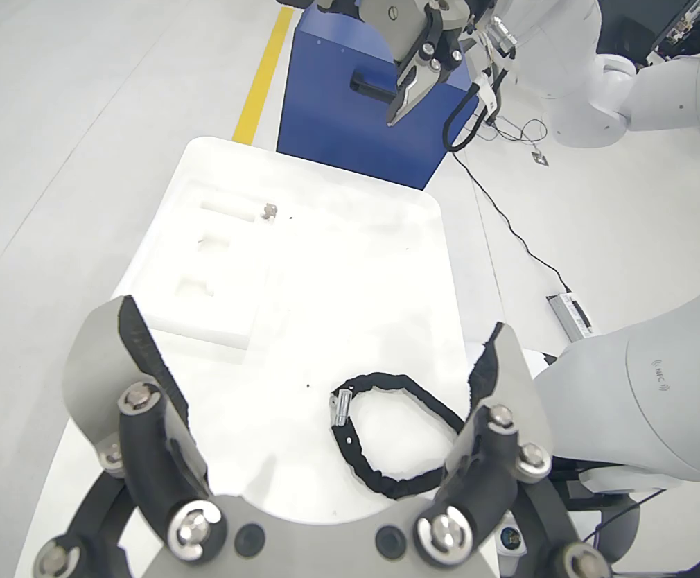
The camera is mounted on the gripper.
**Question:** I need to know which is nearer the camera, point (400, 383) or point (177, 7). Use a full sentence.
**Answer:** Of point (400, 383) and point (177, 7), the shallower in depth is point (400, 383).

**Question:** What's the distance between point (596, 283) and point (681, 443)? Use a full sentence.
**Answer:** Point (596, 283) and point (681, 443) sit about 191.9 cm from each other.

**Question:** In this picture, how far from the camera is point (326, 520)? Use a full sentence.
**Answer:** Looking through the camera, point (326, 520) is about 40.2 cm away.

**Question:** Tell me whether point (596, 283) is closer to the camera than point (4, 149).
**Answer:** No

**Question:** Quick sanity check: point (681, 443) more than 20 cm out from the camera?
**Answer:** Yes

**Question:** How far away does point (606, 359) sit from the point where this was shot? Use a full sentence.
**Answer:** The picture puts point (606, 359) at a depth of 48.5 cm.

